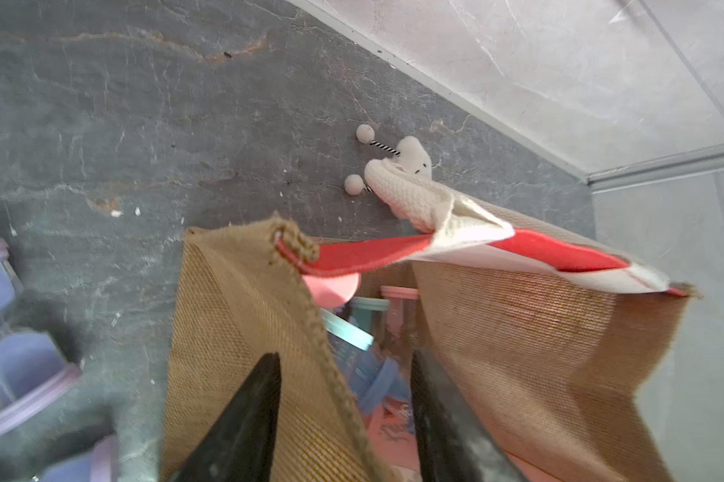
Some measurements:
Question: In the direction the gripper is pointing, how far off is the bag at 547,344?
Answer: About 0.069 m.

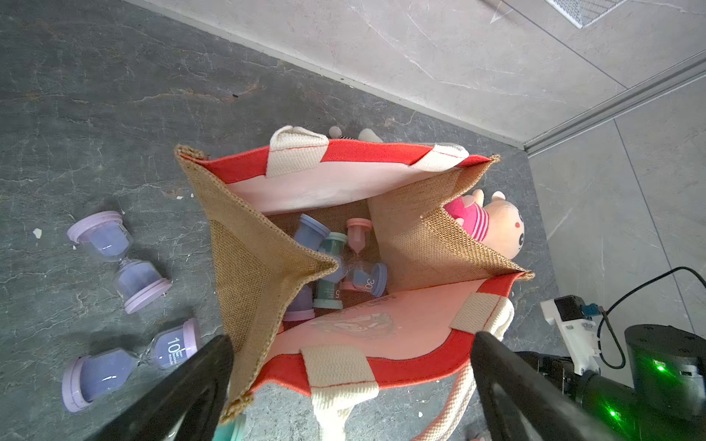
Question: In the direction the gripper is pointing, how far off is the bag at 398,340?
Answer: About 0.068 m.

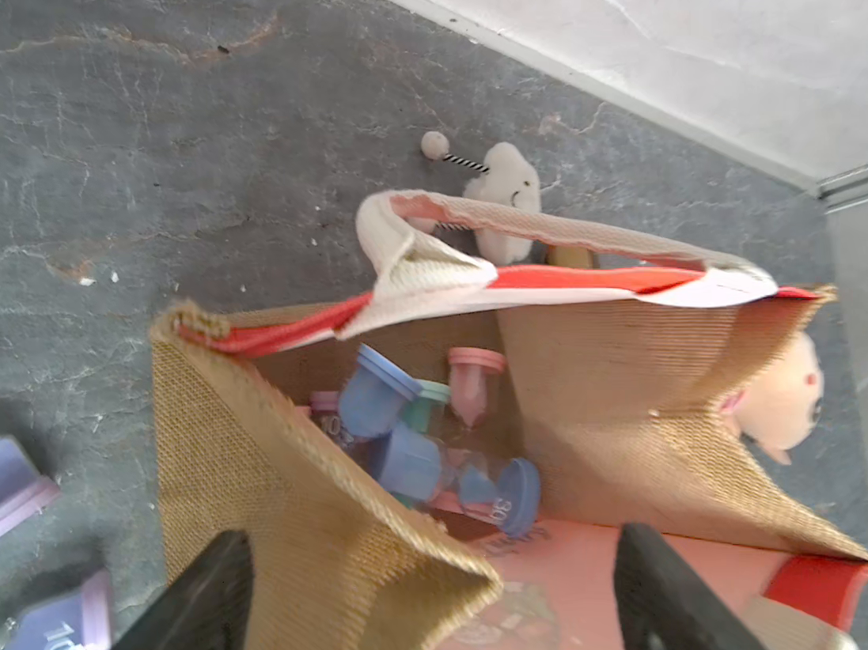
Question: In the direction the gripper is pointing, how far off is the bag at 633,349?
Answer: About 0.152 m.

